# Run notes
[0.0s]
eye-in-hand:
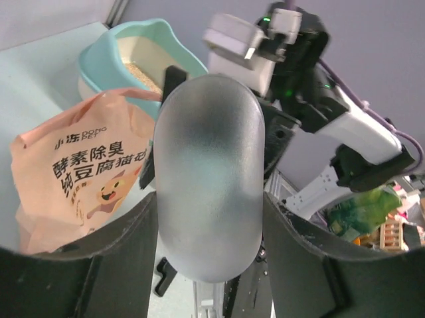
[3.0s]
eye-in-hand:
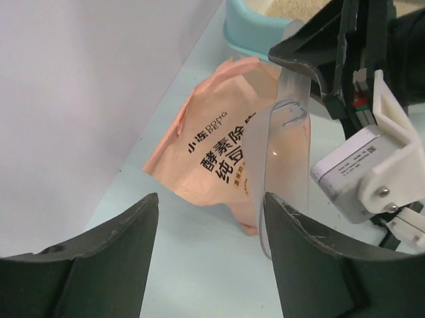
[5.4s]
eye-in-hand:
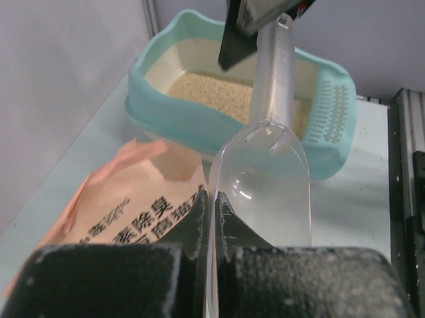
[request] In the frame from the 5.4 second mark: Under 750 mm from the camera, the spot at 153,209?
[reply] Yes
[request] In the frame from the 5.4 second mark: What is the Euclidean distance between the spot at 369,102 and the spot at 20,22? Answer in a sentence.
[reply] My estimate is 771 mm.
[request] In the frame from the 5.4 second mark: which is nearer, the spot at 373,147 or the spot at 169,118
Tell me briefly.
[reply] Looks like the spot at 169,118.
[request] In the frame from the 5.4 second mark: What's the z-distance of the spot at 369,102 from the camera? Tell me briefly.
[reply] About 679 mm.
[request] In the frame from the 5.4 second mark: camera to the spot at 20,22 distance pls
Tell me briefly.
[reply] Roughly 415 mm.
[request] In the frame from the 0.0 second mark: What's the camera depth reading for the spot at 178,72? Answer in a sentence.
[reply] I'd say 236 mm.
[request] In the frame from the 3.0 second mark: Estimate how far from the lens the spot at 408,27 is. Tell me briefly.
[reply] 145 mm or so.
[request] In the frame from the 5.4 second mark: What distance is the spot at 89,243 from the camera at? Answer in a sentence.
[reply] Its depth is about 262 mm.
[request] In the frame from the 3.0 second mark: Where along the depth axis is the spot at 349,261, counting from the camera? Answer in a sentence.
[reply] It's 54 mm away.
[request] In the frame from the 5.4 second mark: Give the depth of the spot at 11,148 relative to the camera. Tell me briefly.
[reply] 459 mm, roughly.
